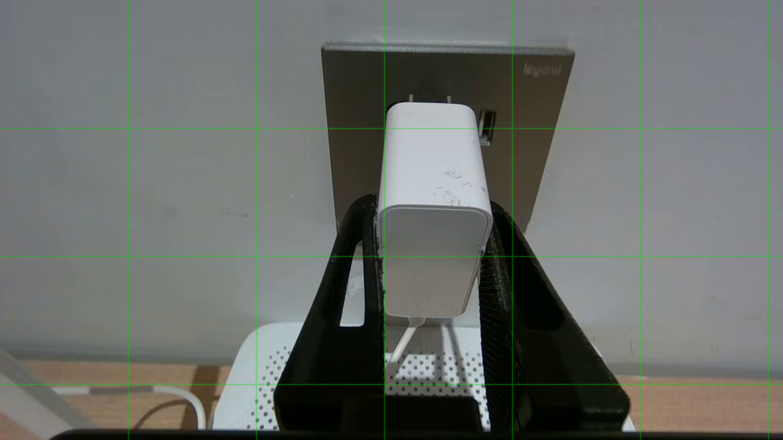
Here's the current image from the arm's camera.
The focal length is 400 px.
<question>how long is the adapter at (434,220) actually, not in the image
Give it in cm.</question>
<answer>7.0</answer>
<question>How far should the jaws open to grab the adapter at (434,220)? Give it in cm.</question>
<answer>2.9</answer>
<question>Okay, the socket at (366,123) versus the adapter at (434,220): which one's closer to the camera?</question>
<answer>adapter</answer>
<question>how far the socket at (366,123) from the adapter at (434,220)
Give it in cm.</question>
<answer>6.0</answer>
